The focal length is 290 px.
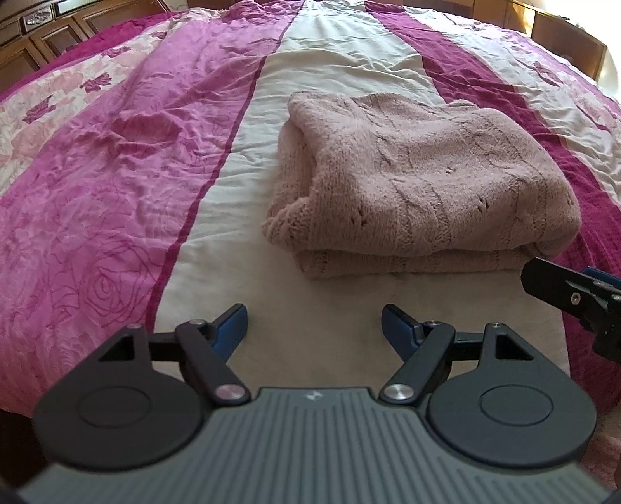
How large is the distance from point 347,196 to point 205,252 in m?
0.110

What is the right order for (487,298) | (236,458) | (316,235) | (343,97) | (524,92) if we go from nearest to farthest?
(236,458), (316,235), (487,298), (343,97), (524,92)

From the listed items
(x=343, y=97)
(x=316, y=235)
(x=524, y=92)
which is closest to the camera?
(x=316, y=235)

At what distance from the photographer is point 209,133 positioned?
32.0 cm

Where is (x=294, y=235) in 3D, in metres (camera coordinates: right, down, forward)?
(-0.010, -0.002, 0.135)

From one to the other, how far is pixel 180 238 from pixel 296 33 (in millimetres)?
661

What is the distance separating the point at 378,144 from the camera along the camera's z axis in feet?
0.601

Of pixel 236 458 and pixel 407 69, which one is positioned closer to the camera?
pixel 236 458

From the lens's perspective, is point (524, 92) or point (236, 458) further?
point (524, 92)

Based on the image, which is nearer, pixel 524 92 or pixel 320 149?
pixel 320 149

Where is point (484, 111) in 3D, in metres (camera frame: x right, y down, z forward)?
(0.155, -0.116, 0.210)

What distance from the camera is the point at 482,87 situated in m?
0.394

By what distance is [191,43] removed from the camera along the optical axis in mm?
597

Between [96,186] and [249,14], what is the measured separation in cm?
105.1

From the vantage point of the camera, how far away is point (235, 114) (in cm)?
34.7

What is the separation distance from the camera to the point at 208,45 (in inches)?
22.67

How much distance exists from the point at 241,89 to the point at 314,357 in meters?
0.406

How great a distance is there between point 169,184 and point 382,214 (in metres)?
0.205

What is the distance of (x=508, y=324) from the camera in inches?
6.06

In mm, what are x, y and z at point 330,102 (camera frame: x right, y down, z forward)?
(14, -119, 230)

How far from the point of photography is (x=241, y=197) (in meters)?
0.224

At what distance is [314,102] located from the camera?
207 millimetres

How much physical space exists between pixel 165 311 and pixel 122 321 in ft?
0.113
